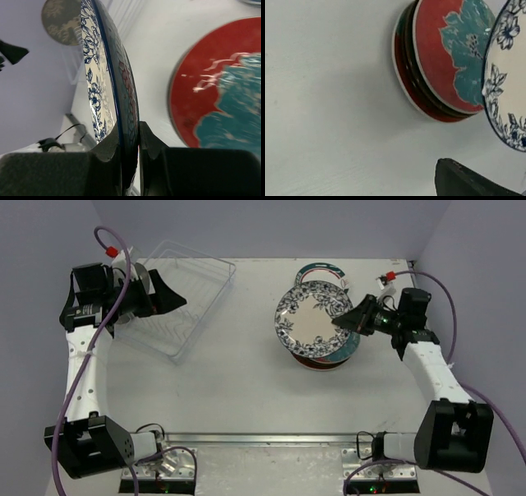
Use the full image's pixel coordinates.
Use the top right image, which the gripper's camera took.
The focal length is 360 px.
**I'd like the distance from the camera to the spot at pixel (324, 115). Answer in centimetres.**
46.8

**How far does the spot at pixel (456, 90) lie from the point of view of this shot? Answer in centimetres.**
58.3

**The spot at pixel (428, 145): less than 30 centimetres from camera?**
no

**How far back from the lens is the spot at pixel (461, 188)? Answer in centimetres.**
12.1

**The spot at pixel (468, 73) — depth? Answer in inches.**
24.2

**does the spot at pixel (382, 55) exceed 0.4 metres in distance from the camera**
yes

